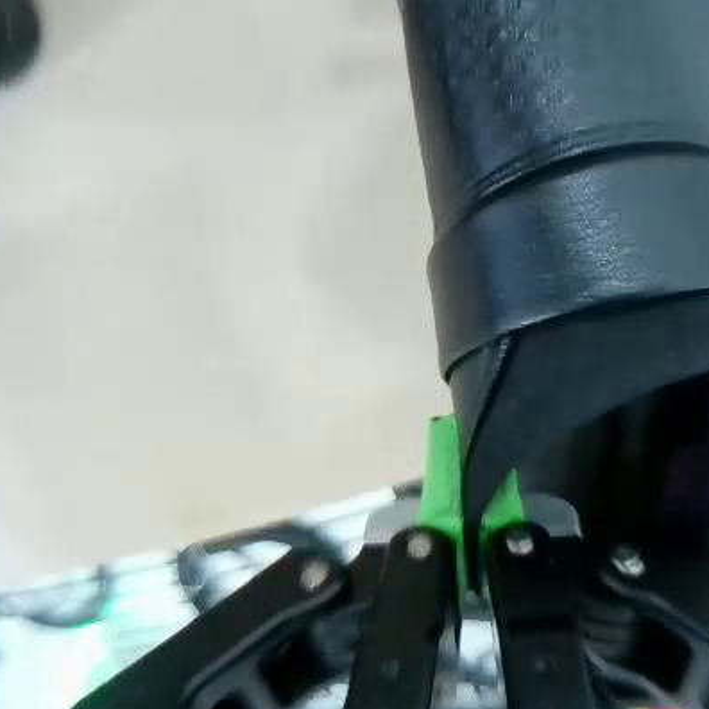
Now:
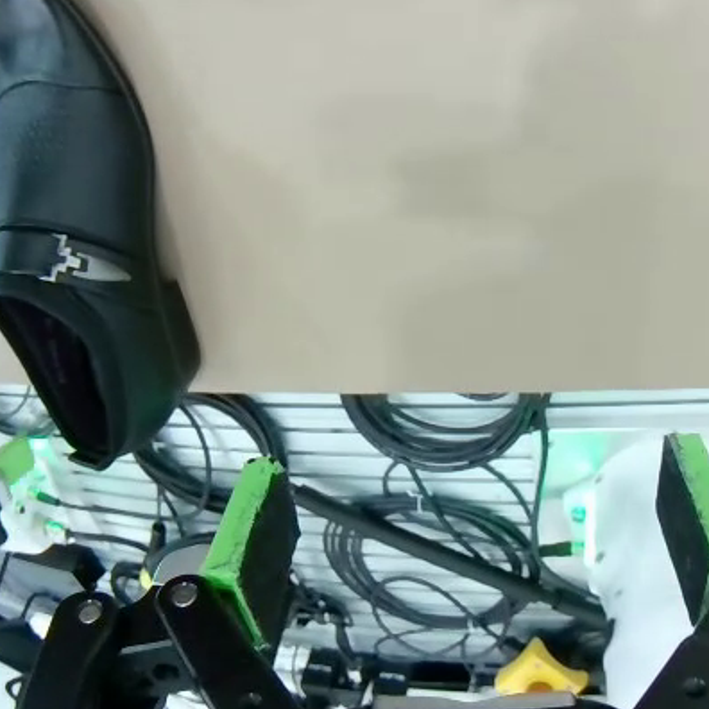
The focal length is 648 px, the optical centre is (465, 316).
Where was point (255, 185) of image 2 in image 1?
[285, 303]
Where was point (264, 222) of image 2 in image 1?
[302, 338]
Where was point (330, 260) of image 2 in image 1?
[378, 356]
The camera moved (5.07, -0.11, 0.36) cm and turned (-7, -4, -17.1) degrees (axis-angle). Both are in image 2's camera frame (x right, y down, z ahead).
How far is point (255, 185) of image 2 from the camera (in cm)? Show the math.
In image 1: (285, 303)
Lens distortion: too large to triangulate
Depth by eye ≈ 31.8 cm
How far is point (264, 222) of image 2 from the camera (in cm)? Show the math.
In image 1: (302, 338)
Lens distortion: too large to triangulate
Depth by eye ≈ 32.8 cm
